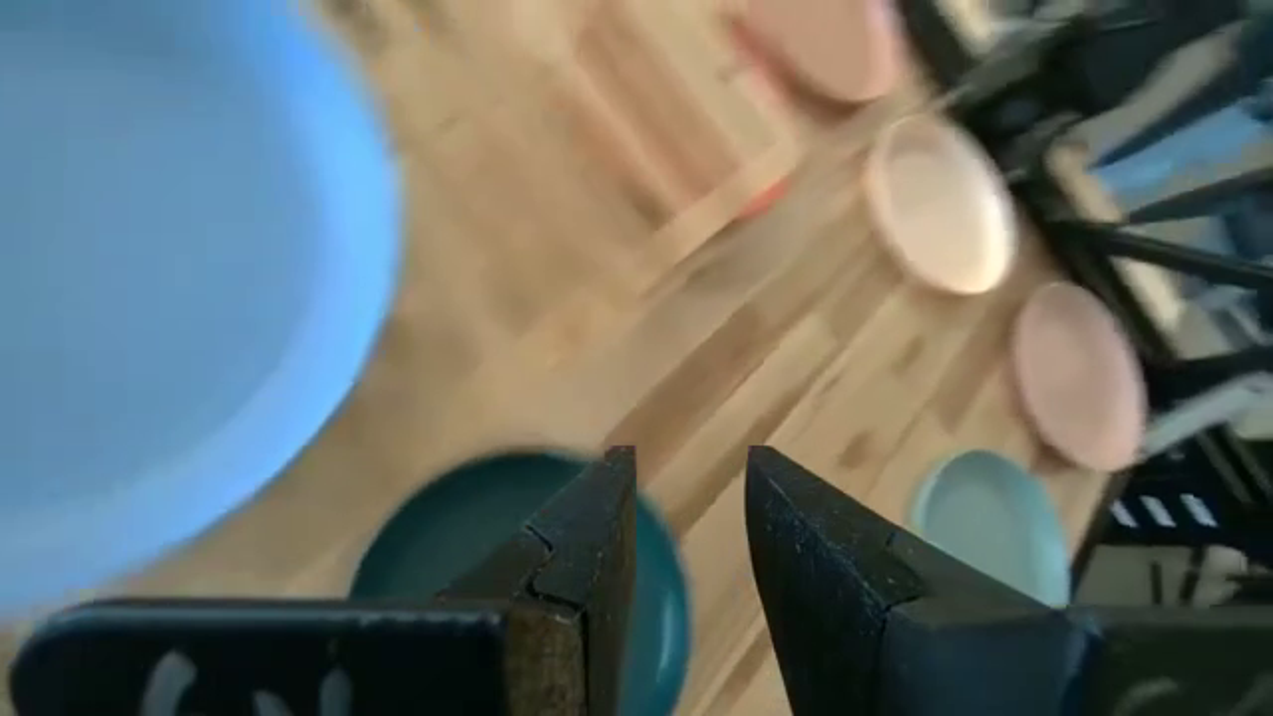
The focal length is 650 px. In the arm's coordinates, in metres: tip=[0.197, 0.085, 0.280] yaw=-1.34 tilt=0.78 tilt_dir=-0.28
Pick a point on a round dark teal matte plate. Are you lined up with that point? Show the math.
Round dark teal matte plate: pixel (466, 514)
Where the gripper would land if lowered vertically: (435, 542)
Gap right in the image ≈ 0.016 m
Gap up in the image ≈ 0.016 m
Image right, in the arm's axes = (cos(yaw), sin(yaw)) = (cos(-1.34), sin(-1.34)) = (0.229, -0.973)
Image up, in the arm's axes = (-sin(yaw), cos(yaw)) = (0.973, 0.229)
Move = gap right × image right + gap up × image up = 0.016 × (0.229, -0.973) + 0.016 × (0.973, 0.229) = (0.019, -0.012) m
Goal = tip + move = (0.197, 0.085) + (0.019, -0.012) = (0.216, 0.073) m
Length of the move = √(0.019² + (-0.012)²) = 0.022 m
Lined up (within 0.02 m)? 0.022 ≥ 0.02, so no
